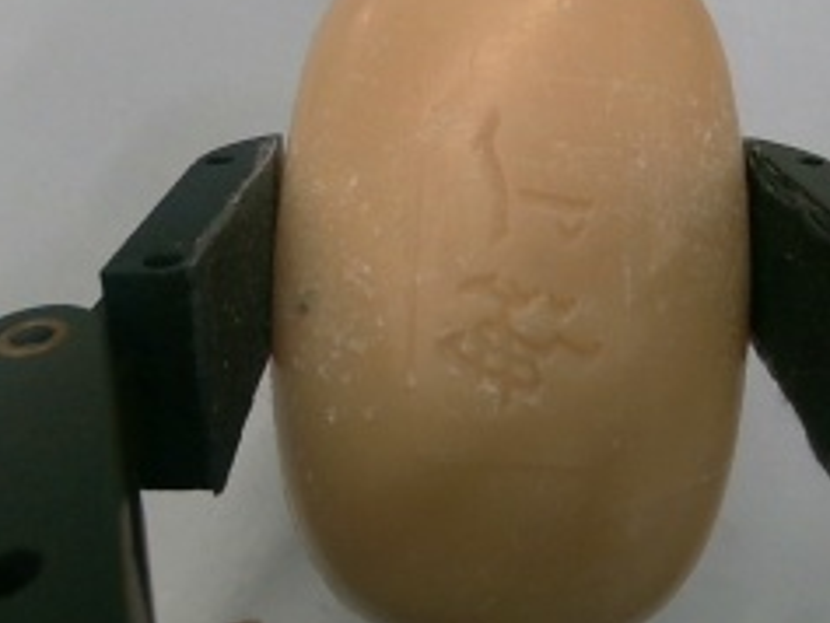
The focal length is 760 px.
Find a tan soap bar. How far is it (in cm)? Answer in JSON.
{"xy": [513, 274], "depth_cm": 8.3}
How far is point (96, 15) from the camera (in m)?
0.17
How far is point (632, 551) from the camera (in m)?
0.09
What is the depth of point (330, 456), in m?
0.09
